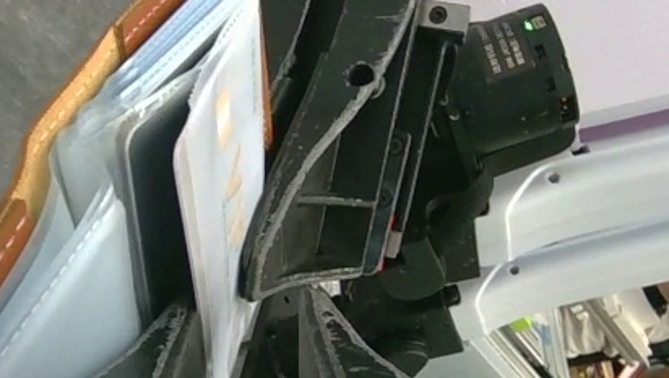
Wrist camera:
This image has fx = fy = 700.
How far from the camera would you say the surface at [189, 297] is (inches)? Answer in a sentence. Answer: The distance from the camera to the surface at [189, 297] is 5.3 in.
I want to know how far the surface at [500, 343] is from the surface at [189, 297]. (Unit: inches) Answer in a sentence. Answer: Measured in 3D, the distance from the surface at [500, 343] to the surface at [189, 297] is 32.0 in.
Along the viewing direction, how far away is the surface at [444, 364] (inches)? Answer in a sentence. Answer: The distance between the lens and the surface at [444, 364] is 29.0 in.
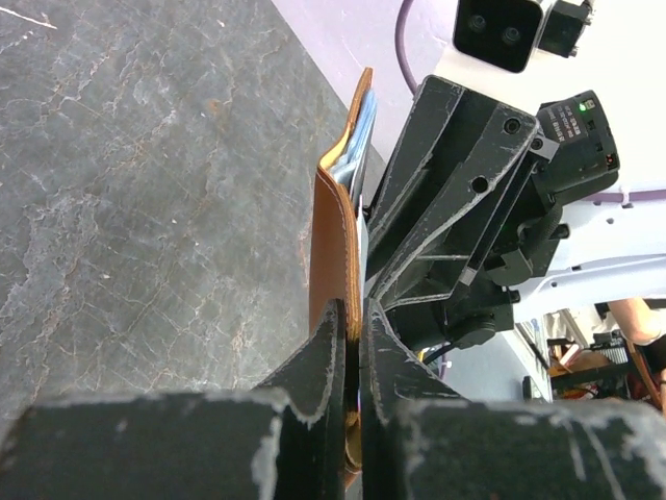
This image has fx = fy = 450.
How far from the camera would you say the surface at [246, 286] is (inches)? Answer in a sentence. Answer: The distance from the camera to the surface at [246, 286] is 15.0 in.
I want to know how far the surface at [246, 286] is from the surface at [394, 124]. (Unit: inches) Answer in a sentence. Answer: Measured in 3D, the distance from the surface at [246, 286] to the surface at [394, 124] is 16.6 in.
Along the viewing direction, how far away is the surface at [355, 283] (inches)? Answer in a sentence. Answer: The distance between the lens and the surface at [355, 283] is 5.0 in.
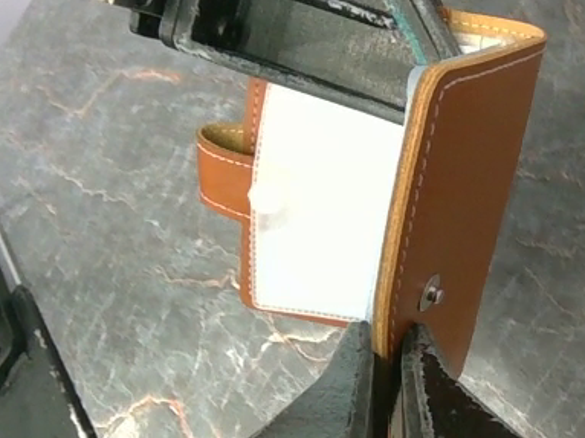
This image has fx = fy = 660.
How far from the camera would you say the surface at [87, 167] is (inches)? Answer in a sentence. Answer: The distance from the camera to the surface at [87, 167] is 18.1 in.
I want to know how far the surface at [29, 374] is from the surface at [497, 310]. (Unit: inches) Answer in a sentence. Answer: Measured in 3D, the distance from the surface at [29, 374] to the surface at [497, 310] is 11.6 in.
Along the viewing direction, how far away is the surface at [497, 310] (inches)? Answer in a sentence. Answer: The distance between the lens and the surface at [497, 310] is 8.8 in.
